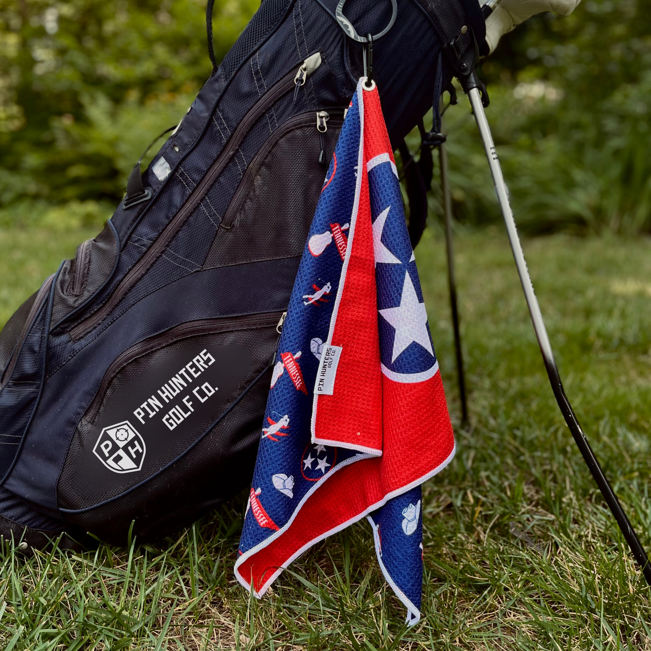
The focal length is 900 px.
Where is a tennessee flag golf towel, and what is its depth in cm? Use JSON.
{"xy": [352, 381], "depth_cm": 96.7}
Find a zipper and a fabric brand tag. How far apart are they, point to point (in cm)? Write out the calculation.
Zipper: at (191, 201), depth ≈ 103.0 cm
Fabric brand tag: at (327, 370), depth ≈ 96.1 cm
Gap in the image plane ≈ 24.4 cm
Depth gap = 103.0 - 96.1 = 6.9 cm
Straight-line distance = √(gap in the image plane² + depth gap²) = √(24.4² + 6.9²) = 25.4 cm
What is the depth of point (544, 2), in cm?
100.8
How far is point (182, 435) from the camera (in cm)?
102.1
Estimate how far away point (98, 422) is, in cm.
101.8
